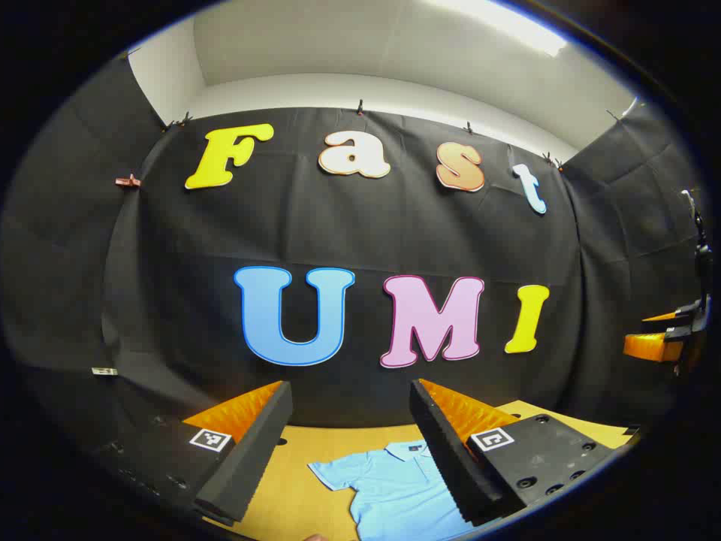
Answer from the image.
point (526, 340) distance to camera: 78.1 cm
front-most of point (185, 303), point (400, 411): point (185, 303)
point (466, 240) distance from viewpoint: 77.4 cm
